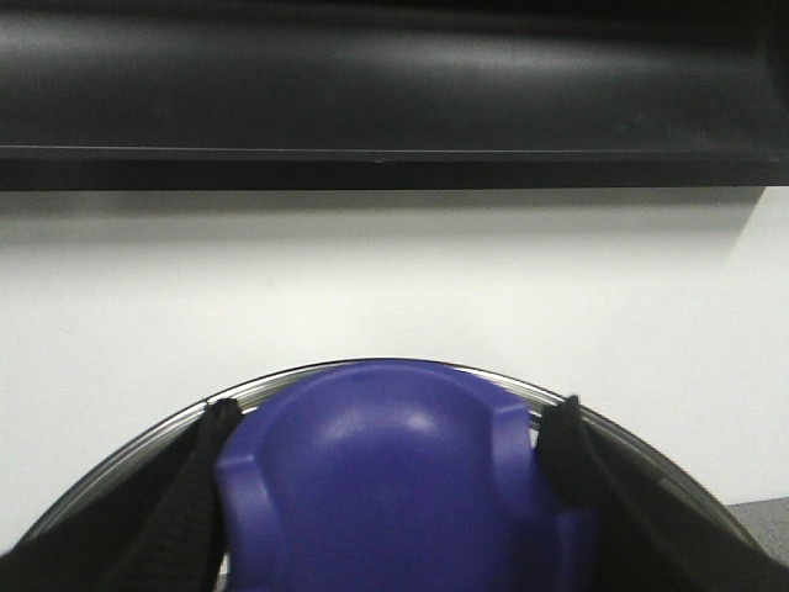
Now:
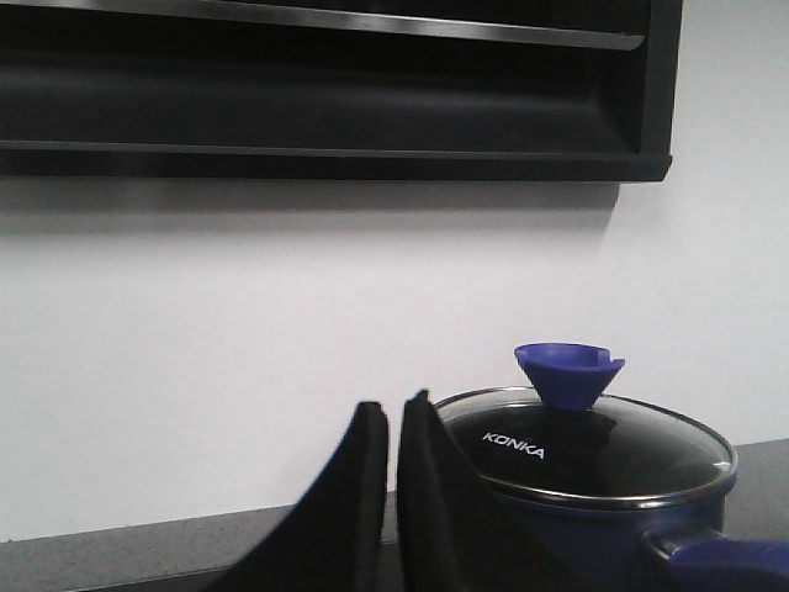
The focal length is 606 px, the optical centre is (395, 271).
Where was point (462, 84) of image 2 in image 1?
[568, 28]
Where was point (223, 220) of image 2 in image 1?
[210, 226]
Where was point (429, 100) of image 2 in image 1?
[516, 55]
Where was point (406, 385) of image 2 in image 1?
hidden
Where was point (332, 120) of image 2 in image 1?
[367, 92]
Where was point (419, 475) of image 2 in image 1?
on the gripper
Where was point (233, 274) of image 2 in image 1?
[226, 299]
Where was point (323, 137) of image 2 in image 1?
[353, 121]
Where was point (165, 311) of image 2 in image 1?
[135, 348]
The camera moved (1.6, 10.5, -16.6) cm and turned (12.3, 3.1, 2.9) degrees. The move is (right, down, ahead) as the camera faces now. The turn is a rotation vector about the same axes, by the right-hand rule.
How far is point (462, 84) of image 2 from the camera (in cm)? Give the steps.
Match in image 1: (568, 28)
Lens distortion: small
With the camera's turn undone = (568, 28) rotated by (-12.3, -3.1, -2.9) degrees = (515, 164)
Disparity in y = 164 − 84 = 80 px
Pixels from centre = 164 − 271 = -107 px
Depth = (focal length × move down − pixels from centre × move ahead) / disparity = (606 × 10.5 − (-107) × (-16.6)) / 80 = (6363 − 1776.2) / 80 = 4586.8 / 80 = 57.3 cm
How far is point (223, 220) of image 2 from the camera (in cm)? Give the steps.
Match in image 1: (210, 226)
Lens distortion: small
With the camera's turn undone = (210, 226) rotated by (-12.3, -3.1, -2.9) degrees = (173, 368)
Disparity in y = 368 − 220 = 148 px
Pixels from centre = 368 − 271 = 97 px
Depth = (focal length × move down − pixels from centre × move ahead) / disparity = (606 × 10.5 − 97 × (-16.6)) / 148 = (6363 − (-1610.2)) / 148 = 7973.2 / 148 = 53.9 cm
